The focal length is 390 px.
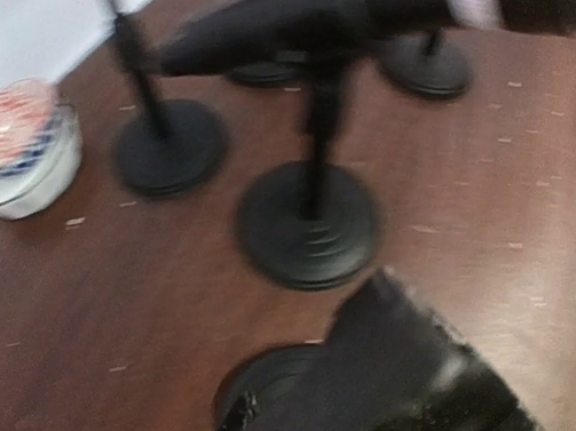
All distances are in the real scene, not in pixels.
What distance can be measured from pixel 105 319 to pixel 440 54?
0.434 metres

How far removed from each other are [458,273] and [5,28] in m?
0.546

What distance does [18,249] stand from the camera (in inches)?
12.20

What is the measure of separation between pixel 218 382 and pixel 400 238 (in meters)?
0.182

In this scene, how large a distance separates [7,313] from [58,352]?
0.072 m

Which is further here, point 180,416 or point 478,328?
point 478,328

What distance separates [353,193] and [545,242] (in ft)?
0.620

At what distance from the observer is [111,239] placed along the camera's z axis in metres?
0.313

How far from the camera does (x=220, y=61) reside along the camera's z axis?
163 millimetres

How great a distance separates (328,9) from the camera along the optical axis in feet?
0.394

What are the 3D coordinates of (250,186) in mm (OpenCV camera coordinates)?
(-32, -24, 329)

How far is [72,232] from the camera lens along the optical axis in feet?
1.039

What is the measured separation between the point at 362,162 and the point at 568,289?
22.5 cm

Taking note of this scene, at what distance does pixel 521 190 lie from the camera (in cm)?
32.6

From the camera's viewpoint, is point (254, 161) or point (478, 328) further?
point (254, 161)

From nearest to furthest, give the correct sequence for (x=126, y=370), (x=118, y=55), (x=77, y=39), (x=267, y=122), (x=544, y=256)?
1. (x=118, y=55)
2. (x=126, y=370)
3. (x=544, y=256)
4. (x=267, y=122)
5. (x=77, y=39)

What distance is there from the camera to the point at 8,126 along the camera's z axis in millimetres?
335

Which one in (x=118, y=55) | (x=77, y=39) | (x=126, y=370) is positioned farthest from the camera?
(x=77, y=39)

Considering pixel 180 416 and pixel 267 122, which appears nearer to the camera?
pixel 180 416

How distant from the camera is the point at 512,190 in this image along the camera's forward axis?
0.327 m

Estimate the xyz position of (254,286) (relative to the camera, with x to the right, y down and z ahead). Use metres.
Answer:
(-0.026, 0.054, 0.292)

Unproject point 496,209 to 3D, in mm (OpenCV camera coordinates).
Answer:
(190, -5, 317)

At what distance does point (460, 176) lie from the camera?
334 mm
